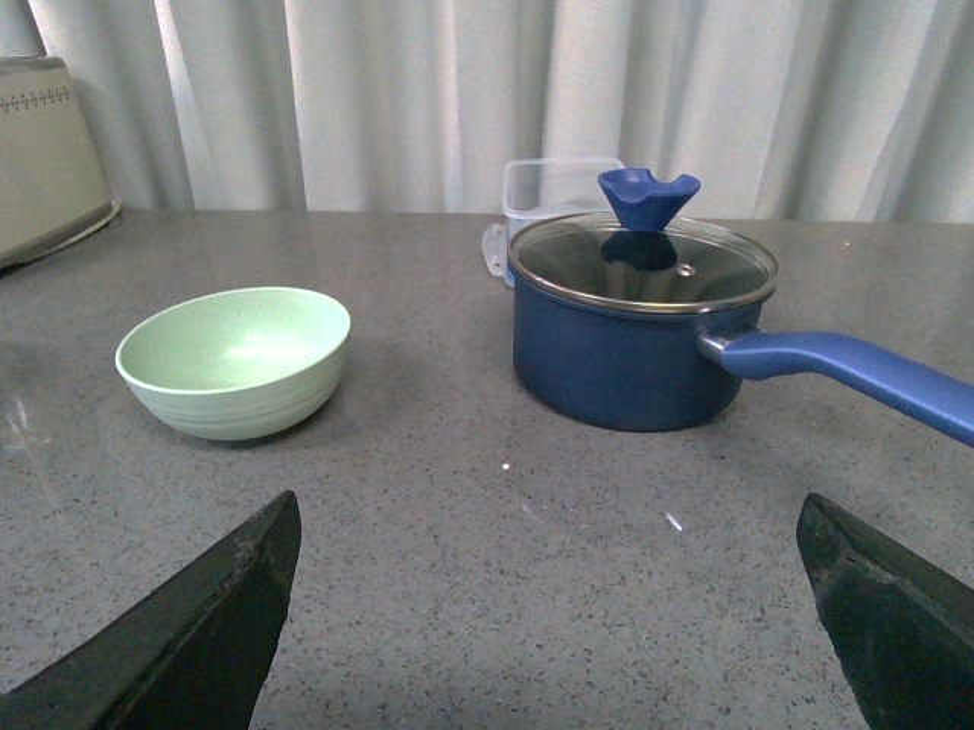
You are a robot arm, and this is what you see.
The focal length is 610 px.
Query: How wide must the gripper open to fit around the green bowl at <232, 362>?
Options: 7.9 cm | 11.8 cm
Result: 11.8 cm
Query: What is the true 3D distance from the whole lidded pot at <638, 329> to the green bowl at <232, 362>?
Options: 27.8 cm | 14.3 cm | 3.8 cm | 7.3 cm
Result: 27.8 cm
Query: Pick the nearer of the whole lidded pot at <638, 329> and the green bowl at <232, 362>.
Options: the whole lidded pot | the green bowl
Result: the whole lidded pot
